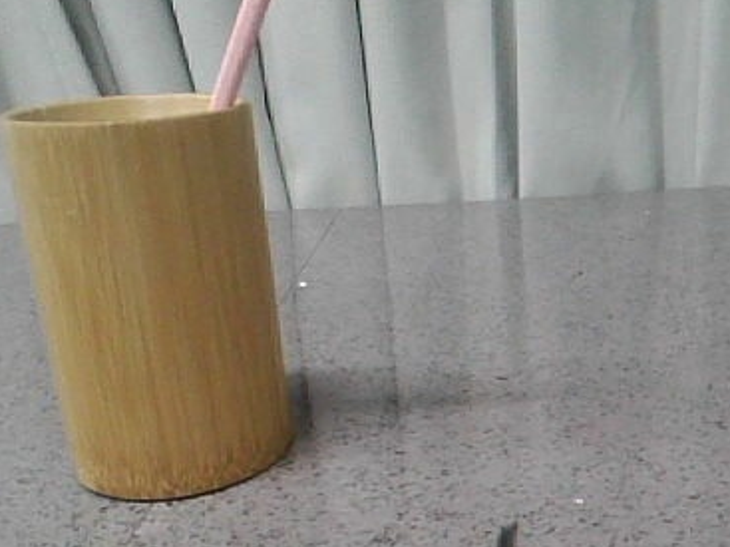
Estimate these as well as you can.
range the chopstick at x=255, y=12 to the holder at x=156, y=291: 4 in.
